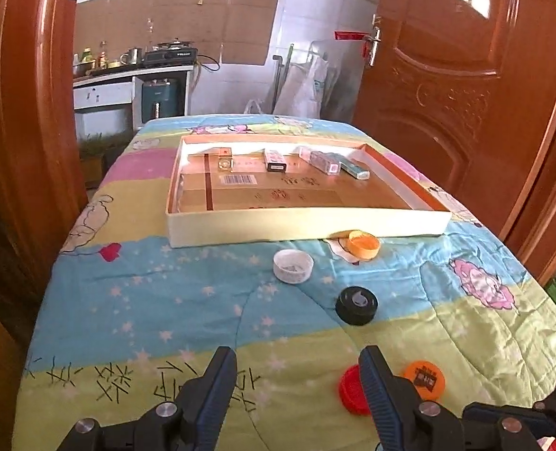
**In terms of distance to the camera, which is greater: the shallow cardboard tray at <303, 227> or the spot at <100, 331>?
A. the spot at <100, 331>
B. the shallow cardboard tray at <303, 227>**
B

**between the black label at <424, 377> and the spot at <325, 157> which is further from camera
A. the black label at <424, 377>
B. the spot at <325, 157>**
B

**how much further is the spot at <384, 258> than the spot at <97, 334> from the cam
A. 6.8 inches
B. 4.1 inches**
B

**From the shallow cardboard tray at <303, 227>, how far is the spot at <291, 269>?
A. 4.2 inches
B. 2.1 inches**
B

**What is the depth value of the spot at <434, 172>?
A. 8.7 inches
B. 16.3 inches
C. 30.5 inches**
C

**Need to know how much deeper the spot at <370, 106> is than the spot at <291, 269>.
A. 33.7 inches
B. 15.7 inches**
A

